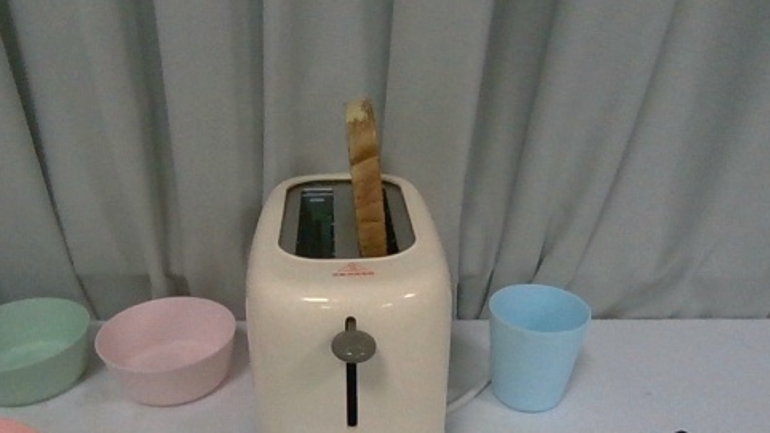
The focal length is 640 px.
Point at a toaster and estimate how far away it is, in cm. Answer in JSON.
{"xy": [349, 329], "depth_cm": 35.0}
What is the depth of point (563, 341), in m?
0.460
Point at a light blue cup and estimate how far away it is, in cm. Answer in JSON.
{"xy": [526, 376], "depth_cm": 48.6}
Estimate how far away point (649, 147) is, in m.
0.517
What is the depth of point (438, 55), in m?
0.467
